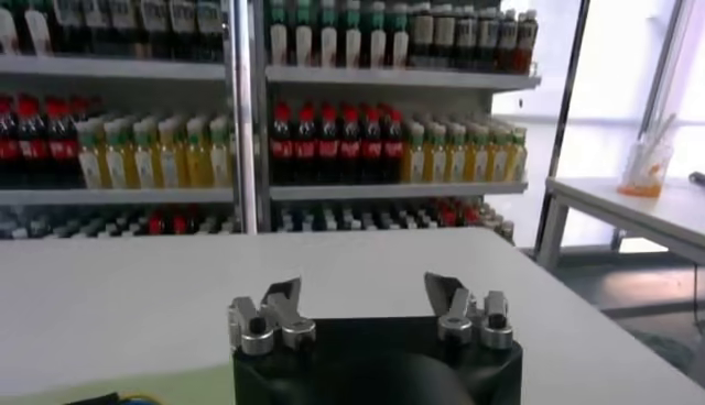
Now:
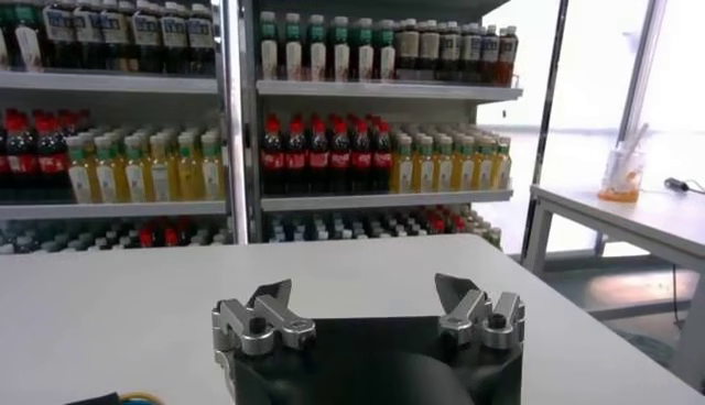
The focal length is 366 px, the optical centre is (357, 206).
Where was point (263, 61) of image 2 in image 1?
[273, 46]
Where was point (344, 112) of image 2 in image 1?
[355, 100]
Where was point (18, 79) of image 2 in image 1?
[29, 64]
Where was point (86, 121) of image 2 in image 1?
[97, 107]
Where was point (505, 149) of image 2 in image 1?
[520, 140]
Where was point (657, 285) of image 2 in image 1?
[675, 283]
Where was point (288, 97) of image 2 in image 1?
[298, 84]
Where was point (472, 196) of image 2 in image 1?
[484, 188]
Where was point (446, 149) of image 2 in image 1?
[459, 139]
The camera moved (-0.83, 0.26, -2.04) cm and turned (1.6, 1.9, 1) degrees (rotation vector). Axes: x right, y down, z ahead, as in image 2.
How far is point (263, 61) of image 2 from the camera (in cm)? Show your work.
Match in image 1: (273, 46)
Lens distortion: small
Without the rotation = (273, 46) rotated by (-1.6, -1.9, -1) degrees = (258, 58)
Shift in x = 258 − 263 = -5 px, too small to triangulate
Depth by eye ≈ 108.0 cm
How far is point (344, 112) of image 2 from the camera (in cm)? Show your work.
Match in image 1: (355, 100)
Lens distortion: small
Without the rotation = (355, 100) rotated by (-1.6, -1.9, -1) degrees = (341, 111)
Shift in x = 341 − 344 = -3 px, too small to triangulate
Depth by eye ≈ 146.1 cm
